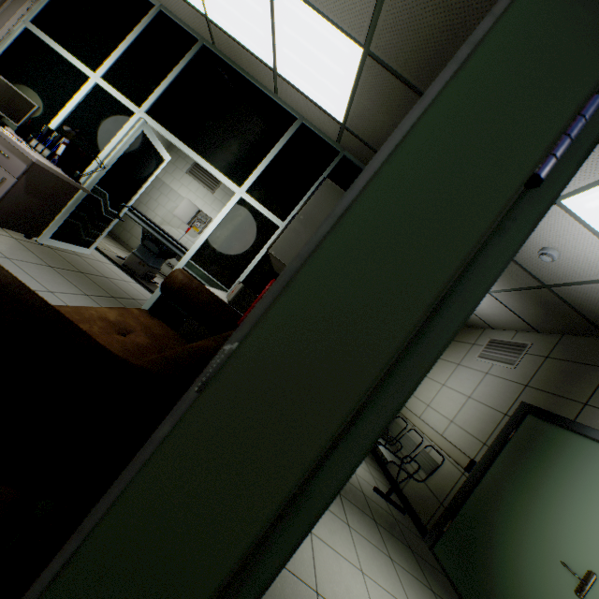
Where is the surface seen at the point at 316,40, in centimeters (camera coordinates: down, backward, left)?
(-234, -271, -16)

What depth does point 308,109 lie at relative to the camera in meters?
3.63

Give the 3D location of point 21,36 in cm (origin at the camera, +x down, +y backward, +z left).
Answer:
(-331, -376, 350)

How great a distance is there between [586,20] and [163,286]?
7.64ft

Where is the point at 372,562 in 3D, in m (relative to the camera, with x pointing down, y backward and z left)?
(2.20, -2.50, -0.61)

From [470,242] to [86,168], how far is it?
4.63 metres

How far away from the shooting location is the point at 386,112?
2.88 m

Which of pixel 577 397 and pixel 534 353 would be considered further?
pixel 534 353

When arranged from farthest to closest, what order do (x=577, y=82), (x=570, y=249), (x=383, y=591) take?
(x=570, y=249)
(x=383, y=591)
(x=577, y=82)

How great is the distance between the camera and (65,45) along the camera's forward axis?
378 cm

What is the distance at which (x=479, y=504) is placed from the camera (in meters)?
3.50

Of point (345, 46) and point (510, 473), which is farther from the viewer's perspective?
point (510, 473)

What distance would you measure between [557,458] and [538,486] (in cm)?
35

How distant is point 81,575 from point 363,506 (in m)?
3.72

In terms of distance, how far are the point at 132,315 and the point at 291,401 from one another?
1865mm

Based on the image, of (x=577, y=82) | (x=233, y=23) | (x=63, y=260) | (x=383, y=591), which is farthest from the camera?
(x=63, y=260)

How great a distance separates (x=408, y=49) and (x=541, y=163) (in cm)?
240

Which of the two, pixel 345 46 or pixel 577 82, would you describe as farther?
pixel 345 46

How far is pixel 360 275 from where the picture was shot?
463mm

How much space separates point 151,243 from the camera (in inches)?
212

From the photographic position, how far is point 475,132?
0.48 m

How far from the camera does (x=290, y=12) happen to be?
264 centimetres

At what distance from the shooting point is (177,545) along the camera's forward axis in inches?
17.1
